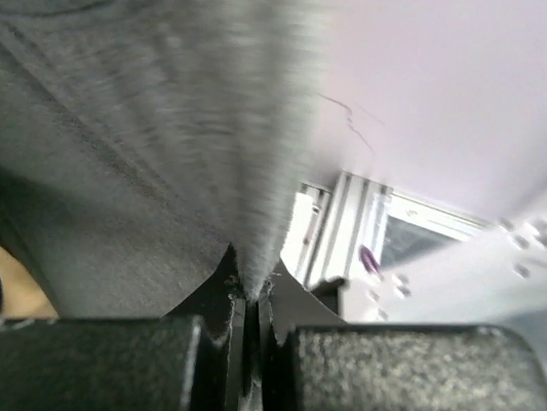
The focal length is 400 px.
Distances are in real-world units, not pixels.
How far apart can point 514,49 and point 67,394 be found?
0.541m

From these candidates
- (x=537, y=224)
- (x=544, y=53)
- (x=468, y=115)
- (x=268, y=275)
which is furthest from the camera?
(x=468, y=115)

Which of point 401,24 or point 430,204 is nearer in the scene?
point 401,24

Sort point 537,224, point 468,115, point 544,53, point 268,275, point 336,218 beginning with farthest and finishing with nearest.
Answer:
1. point 336,218
2. point 468,115
3. point 544,53
4. point 537,224
5. point 268,275

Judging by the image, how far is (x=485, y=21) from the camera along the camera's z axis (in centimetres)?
43.7

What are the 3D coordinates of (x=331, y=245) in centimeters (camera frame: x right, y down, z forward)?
(8.4, 5.7, 58.6)

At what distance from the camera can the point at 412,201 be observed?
650mm

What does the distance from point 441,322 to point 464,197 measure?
38.6cm

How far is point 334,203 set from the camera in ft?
2.070

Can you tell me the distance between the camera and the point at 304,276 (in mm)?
551

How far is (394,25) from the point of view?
468mm

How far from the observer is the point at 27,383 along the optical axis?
0.031 metres

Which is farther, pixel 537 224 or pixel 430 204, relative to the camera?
pixel 430 204

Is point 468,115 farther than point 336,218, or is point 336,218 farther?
point 336,218

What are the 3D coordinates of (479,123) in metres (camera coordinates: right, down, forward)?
(0.269, -0.106, 0.530)

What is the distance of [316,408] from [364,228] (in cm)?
59.3

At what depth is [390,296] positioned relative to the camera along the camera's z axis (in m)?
0.327

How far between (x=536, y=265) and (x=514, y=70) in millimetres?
314

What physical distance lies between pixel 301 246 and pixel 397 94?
0.245 meters

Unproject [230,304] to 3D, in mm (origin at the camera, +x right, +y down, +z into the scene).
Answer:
(-9, 21, 87)

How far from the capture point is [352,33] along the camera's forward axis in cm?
49.1

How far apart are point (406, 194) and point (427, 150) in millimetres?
93

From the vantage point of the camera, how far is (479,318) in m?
0.284
